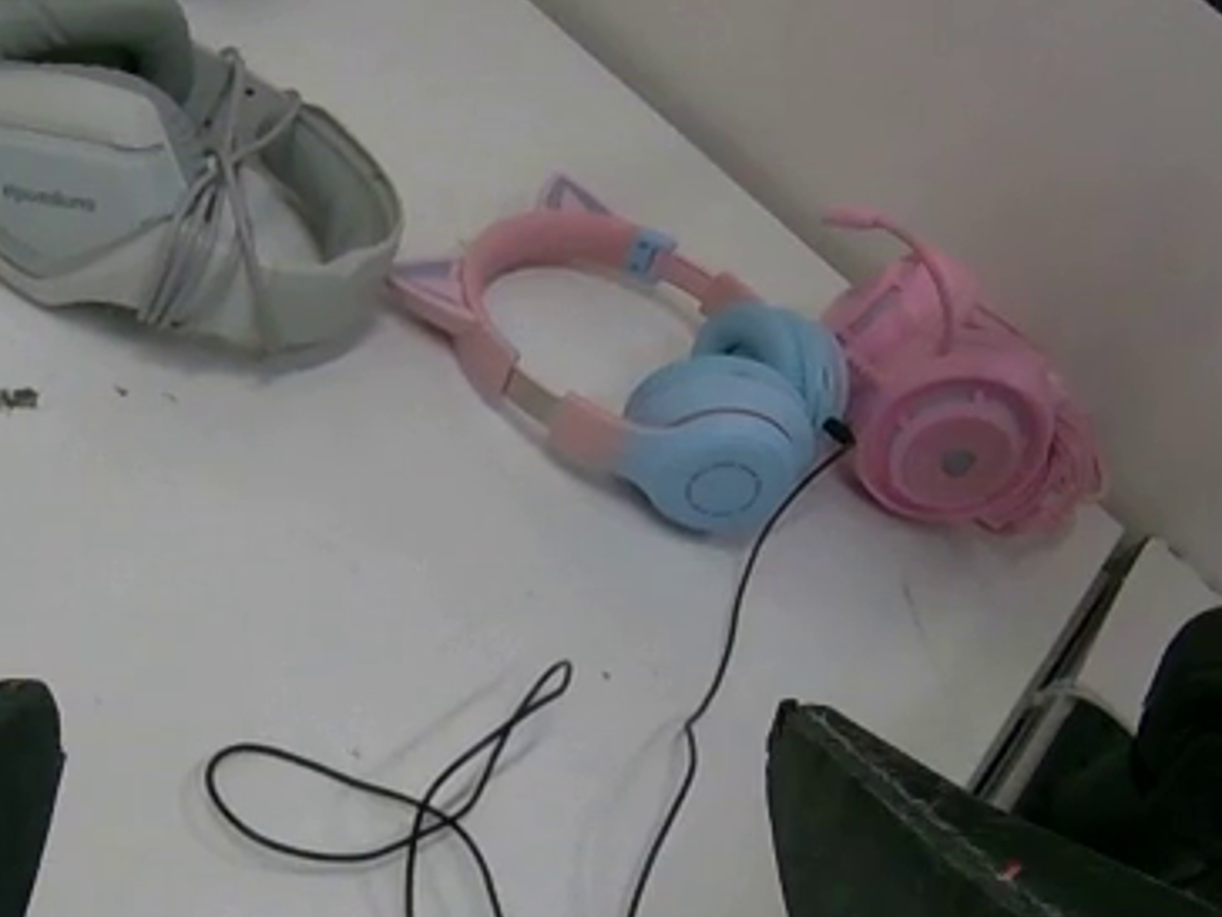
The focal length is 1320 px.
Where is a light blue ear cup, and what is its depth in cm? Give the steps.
Position in the image: (720, 448)
Endpoints: (652, 375), (780, 503)
Size in the image = sqrt((780 - 652)^2 + (503 - 375)^2) = 181 px
Actual size ≈ 8.3 cm
Depth = focal length * actual size / size in the image = 1320 * 8.3 / 181 = 60.5 cm
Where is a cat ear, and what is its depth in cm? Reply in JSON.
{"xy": [565, 196], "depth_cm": 73.1}
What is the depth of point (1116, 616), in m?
0.736
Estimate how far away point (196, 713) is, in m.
0.460
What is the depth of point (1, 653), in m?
0.443
